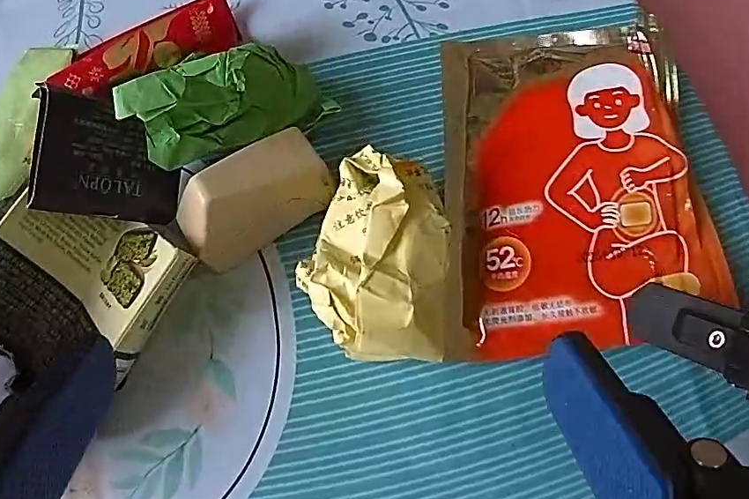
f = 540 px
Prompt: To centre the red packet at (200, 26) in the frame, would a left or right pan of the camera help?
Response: Left

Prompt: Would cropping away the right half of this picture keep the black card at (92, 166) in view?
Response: Yes

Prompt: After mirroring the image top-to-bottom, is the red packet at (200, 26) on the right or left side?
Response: Left

